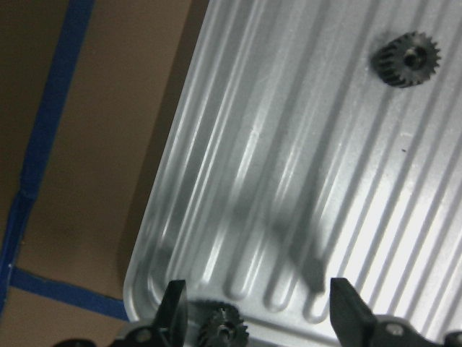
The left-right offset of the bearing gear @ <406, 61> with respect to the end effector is 61mm to the right.
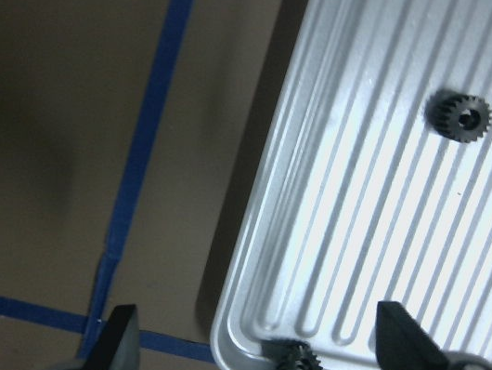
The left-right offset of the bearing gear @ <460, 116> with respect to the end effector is 97mm to the right.
